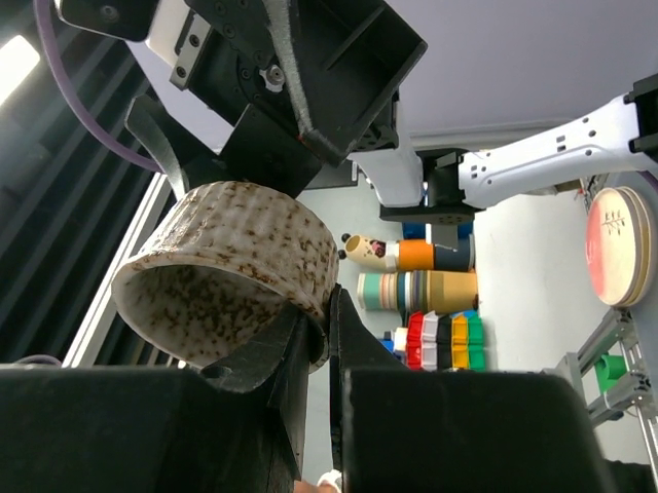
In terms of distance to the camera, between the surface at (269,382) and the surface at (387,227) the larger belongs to the surface at (387,227).
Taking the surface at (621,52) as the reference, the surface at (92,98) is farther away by 184cm.
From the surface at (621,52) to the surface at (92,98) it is 273cm.
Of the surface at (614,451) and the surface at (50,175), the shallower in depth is the surface at (614,451).
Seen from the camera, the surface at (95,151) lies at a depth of 243cm.
